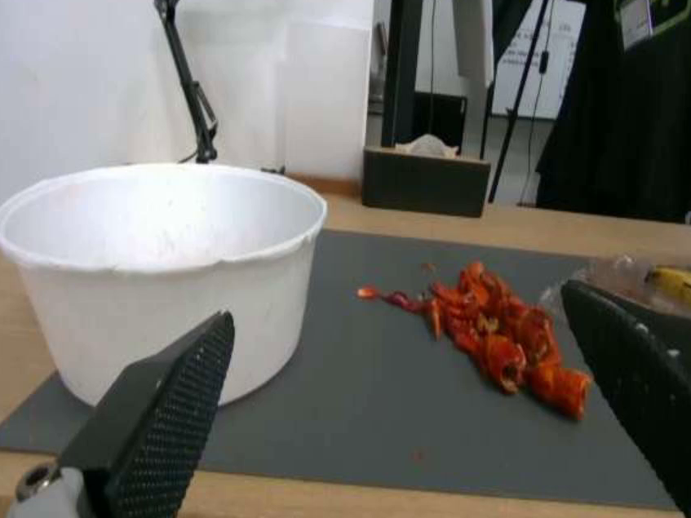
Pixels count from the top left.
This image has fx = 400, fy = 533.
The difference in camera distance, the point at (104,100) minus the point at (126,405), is 732mm.
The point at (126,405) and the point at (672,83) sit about 1418mm from each other.
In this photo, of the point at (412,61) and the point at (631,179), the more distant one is the point at (631,179).
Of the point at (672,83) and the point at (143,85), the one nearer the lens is the point at (143,85).
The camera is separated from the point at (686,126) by 1080mm.
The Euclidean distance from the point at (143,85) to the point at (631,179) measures 1297mm.
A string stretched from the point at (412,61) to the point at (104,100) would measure 643mm.
